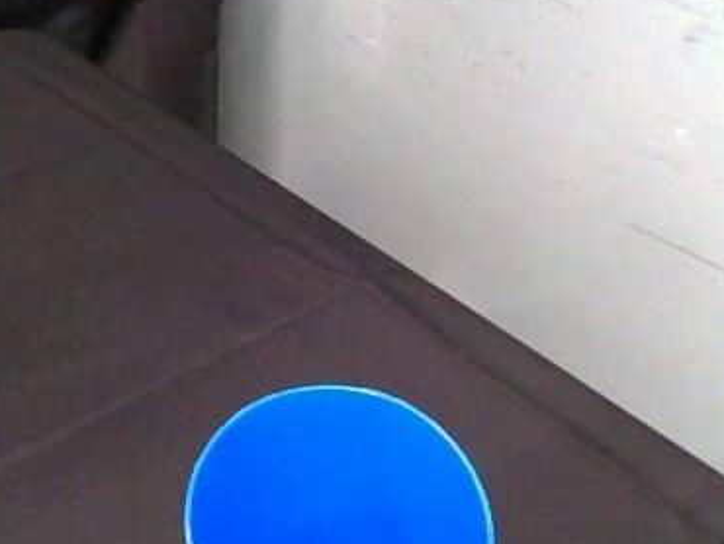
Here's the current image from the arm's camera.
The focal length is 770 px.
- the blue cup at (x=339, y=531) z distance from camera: 182 millimeters
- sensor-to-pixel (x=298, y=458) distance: 173 millimeters
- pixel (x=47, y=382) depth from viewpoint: 400 millimeters
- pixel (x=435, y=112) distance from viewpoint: 824 millimeters
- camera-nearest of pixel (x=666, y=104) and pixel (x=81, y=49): pixel (x=666, y=104)
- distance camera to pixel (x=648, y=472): 392 millimeters
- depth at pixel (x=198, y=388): 410 millimeters
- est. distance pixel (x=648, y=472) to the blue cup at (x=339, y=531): 259 millimeters
